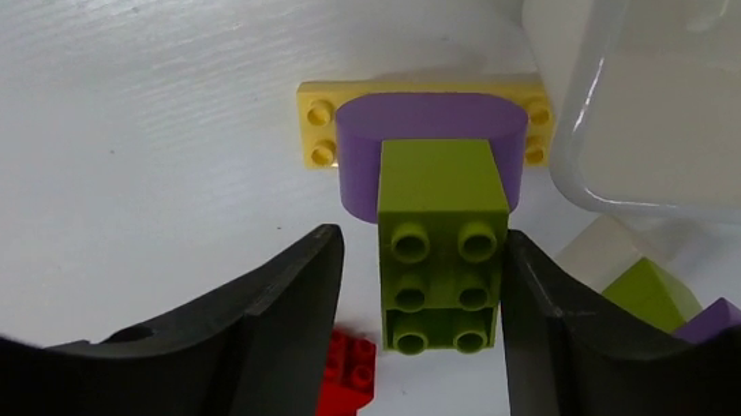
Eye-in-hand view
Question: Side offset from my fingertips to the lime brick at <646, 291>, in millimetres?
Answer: Looks like 91 mm to the right.

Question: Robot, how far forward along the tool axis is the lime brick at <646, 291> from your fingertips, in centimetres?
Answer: Approximately 2.0 cm.

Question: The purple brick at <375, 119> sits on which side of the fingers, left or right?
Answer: For the purple brick at <375, 119>, it's left.

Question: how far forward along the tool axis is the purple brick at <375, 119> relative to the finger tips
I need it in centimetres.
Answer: Approximately 4.1 cm.

